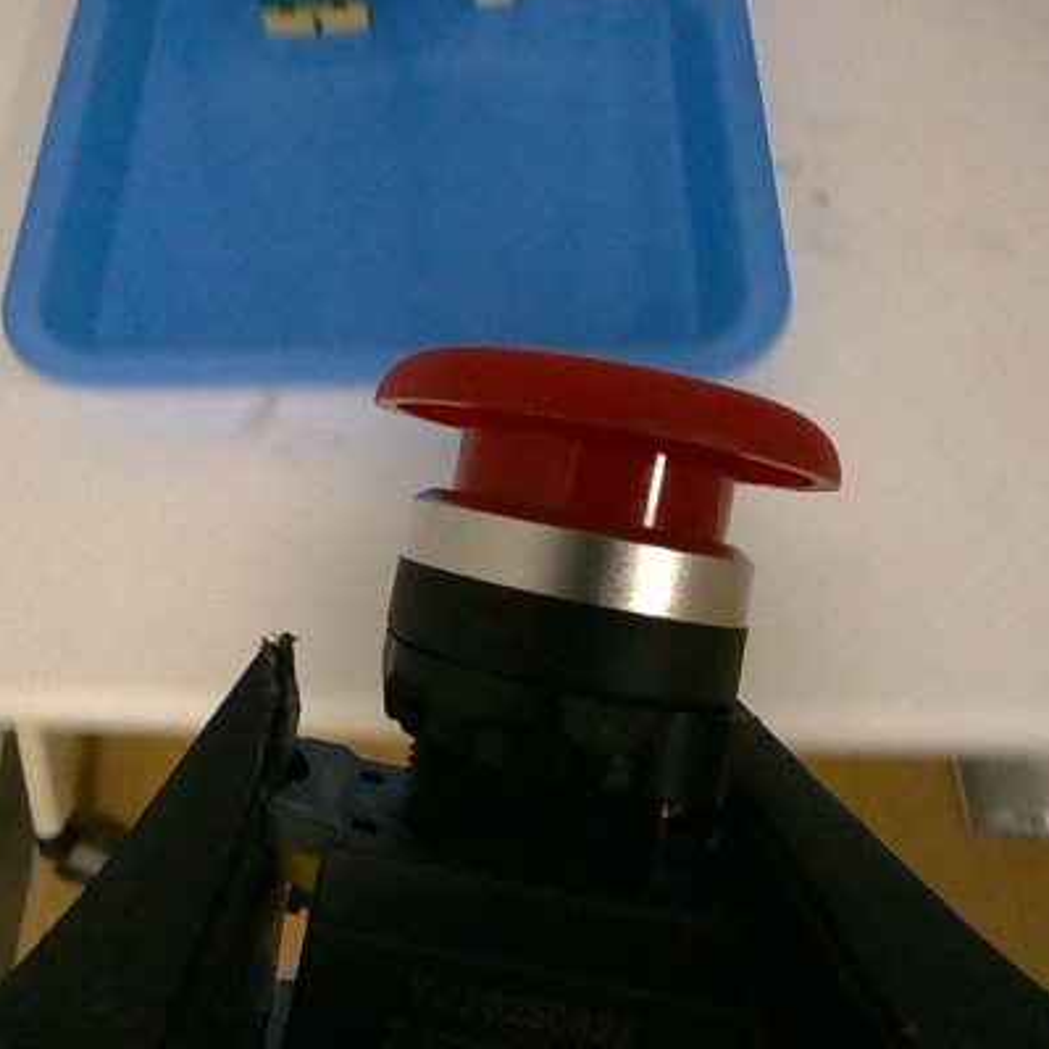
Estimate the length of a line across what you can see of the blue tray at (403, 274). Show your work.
Real size ≈ 26.7 cm
Edge pixels: (59, 86), (758, 86)
Size in pixels = 758 − 59 = 699 px
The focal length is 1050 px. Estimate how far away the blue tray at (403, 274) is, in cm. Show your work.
Distance = focal length × real size / size in pixels = 1050 × 26.7 / 699 = 40.1 cm
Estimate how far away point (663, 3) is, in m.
0.432
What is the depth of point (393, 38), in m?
0.443
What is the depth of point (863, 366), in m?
0.358
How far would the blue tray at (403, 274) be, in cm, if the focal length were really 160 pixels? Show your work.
Distance = focal length × real size / size in pixels = 160 × 26.7 / 699 = 6.1 cm
